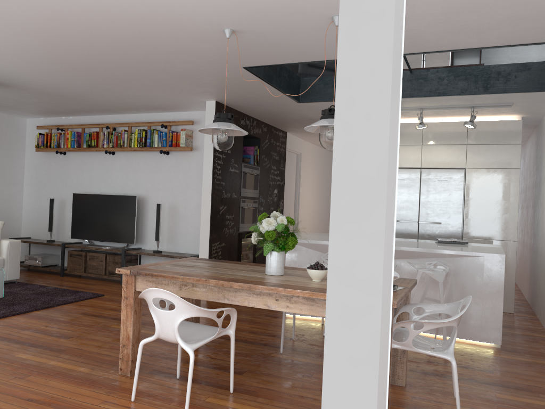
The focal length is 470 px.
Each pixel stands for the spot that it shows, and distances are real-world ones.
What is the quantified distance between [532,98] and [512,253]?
198cm

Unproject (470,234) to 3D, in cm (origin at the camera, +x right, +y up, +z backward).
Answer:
(258, -39, -615)

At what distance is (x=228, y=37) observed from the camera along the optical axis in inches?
138

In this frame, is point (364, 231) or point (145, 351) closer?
point (364, 231)

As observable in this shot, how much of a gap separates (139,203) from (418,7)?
16.9 ft

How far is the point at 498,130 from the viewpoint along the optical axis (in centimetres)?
605

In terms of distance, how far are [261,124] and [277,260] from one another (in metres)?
4.28

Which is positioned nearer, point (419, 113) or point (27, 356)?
point (27, 356)

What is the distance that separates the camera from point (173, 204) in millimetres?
6814

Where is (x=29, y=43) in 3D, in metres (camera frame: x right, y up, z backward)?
(-2.09, 1.38, -4.05)

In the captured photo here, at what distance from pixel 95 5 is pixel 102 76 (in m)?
1.97

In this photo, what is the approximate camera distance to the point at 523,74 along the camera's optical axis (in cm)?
486

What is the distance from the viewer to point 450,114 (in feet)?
20.2

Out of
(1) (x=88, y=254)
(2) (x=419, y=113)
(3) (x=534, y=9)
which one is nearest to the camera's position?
(3) (x=534, y=9)

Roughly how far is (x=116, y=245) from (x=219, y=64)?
3.90 metres

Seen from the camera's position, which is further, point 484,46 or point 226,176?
point 226,176

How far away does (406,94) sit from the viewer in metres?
5.32

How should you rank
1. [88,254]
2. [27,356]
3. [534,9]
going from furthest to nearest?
[88,254] > [27,356] > [534,9]

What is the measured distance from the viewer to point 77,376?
3.20m

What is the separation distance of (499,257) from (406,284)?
65.0 inches

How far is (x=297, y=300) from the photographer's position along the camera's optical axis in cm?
279

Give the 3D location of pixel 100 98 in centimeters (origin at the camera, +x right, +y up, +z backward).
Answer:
(-222, 138, -611)

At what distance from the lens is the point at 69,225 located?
24.9 feet
